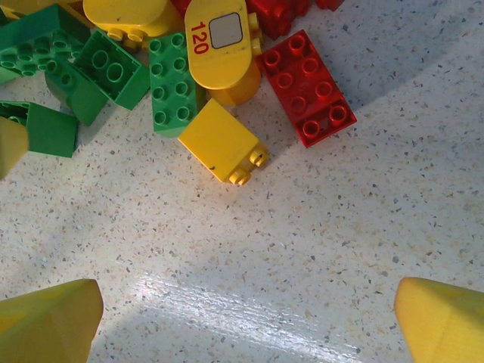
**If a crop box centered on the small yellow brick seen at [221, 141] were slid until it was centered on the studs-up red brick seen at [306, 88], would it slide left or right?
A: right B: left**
A: right

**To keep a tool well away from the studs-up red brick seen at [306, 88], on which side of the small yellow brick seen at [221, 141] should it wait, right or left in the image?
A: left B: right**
A: left

